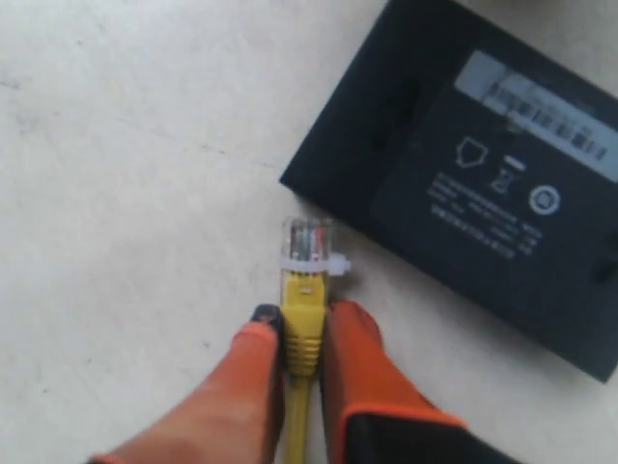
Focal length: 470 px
Q1. Given 20 cm, is the surface at [167, 290] nearer the camera than that?
A1. yes

Q2. What's the distance from my viewpoint to the surface at [269, 92]? (in centimetres) Number only.
A2. 12.6

Q3. quick check: the surface at [16, 130] or the surface at [472, 217] closer to cam?
A3. surface at [472, 217]

